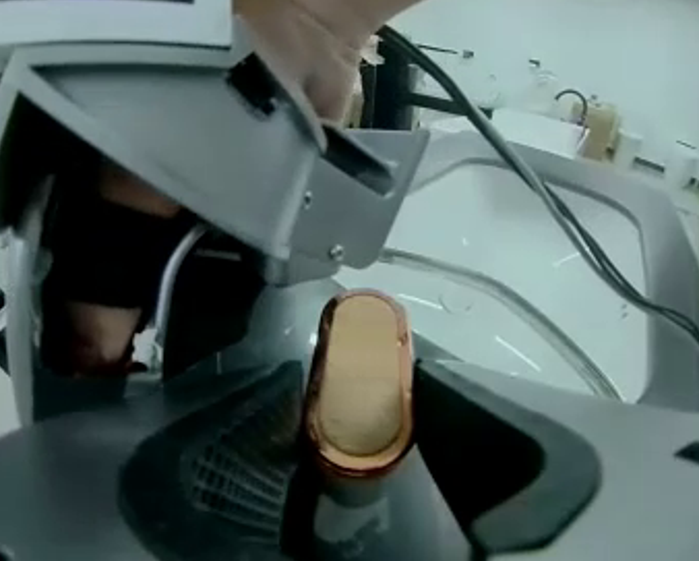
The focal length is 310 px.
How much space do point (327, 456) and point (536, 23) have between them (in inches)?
211.09

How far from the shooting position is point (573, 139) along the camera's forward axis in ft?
3.92

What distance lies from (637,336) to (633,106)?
4890mm

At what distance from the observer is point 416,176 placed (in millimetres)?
431

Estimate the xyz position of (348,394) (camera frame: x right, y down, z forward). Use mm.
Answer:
(0, 29, 80)

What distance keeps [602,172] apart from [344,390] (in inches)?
27.48

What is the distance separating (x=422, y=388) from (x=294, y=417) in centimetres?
3.4

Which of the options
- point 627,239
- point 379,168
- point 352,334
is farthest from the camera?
point 627,239

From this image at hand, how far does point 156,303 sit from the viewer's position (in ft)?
0.25

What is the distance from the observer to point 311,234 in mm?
106

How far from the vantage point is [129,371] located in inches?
2.97

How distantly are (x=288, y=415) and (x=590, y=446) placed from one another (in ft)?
0.21

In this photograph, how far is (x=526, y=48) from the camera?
10.869 feet

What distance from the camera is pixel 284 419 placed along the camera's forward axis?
7.6 centimetres

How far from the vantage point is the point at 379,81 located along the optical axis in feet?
1.09

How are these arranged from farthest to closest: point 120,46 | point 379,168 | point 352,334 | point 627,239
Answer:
point 627,239
point 379,168
point 352,334
point 120,46

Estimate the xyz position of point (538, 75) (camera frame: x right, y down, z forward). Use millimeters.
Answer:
(2763, -2825, 3401)

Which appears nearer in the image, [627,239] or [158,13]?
[158,13]

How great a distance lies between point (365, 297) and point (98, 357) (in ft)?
0.26

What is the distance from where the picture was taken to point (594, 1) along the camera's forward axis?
7.866 feet

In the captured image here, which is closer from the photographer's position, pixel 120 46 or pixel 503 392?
pixel 120 46

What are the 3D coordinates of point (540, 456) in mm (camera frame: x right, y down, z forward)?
(29, 29, 43)

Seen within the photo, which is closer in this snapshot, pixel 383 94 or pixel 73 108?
pixel 73 108
